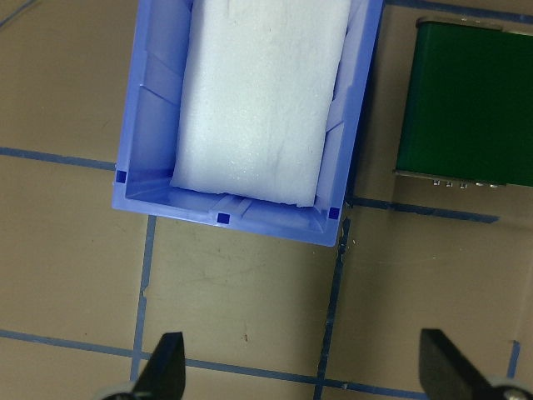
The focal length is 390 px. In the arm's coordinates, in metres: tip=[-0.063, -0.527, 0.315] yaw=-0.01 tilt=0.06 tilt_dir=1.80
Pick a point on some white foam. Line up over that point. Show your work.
White foam: at (263, 58)
Going straight down, the gripper lands at: (284, 233)
Error right in the image ≈ -0.020 m
Error up in the image ≈ 0.202 m
Image right, in the arm's axes = (cos(yaw), sin(yaw)) = (cos(-0.01), sin(-0.01)) = (1.000, -0.010)
Image up, in the arm's axes = (-sin(yaw), cos(yaw)) = (0.010, 1.000)
Move = error right × image right + error up × image up = -0.020 × (1.000, -0.010) + 0.202 × (0.010, 1.000) = (-0.018, 0.202) m
Target = tip + move = (-0.063, -0.527) + (-0.018, 0.202) = (-0.081, -0.325) m
Length of the move = √((-0.018)² + 0.202²) = 0.203 m
Lined up already (within 0.02 m)? 0.203 ≥ 0.02, so no
